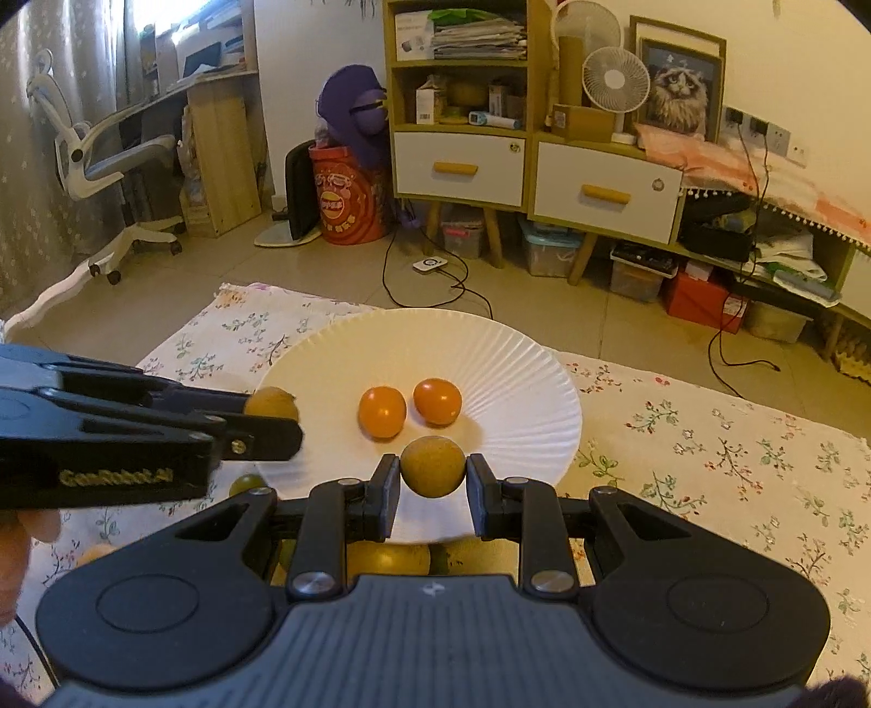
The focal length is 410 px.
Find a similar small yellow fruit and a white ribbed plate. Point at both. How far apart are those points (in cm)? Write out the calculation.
Similar small yellow fruit: pixel (433, 467), depth ≈ 14.3 cm
White ribbed plate: pixel (500, 360), depth ≈ 29.7 cm
Difference across the image ≈ 6.6 cm
Depth difference = 29.7 - 14.3 = 15.4 cm
Straight-line distance = √(difference across the image² + depth difference²) = √(6.6² + 15.4²) = 16.8 cm
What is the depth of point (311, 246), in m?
1.321
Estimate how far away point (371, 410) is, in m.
0.259
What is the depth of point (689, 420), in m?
0.273
